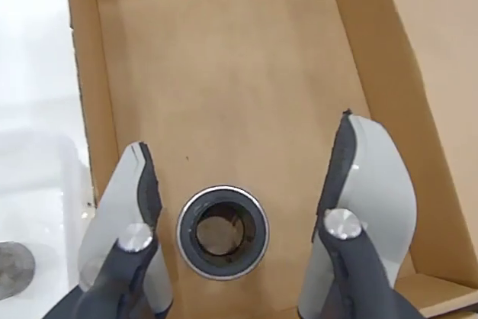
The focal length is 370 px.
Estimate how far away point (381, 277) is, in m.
0.08
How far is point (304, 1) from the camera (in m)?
0.31
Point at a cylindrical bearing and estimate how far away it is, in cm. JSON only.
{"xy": [222, 227], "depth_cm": 24.1}
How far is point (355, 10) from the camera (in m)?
0.29
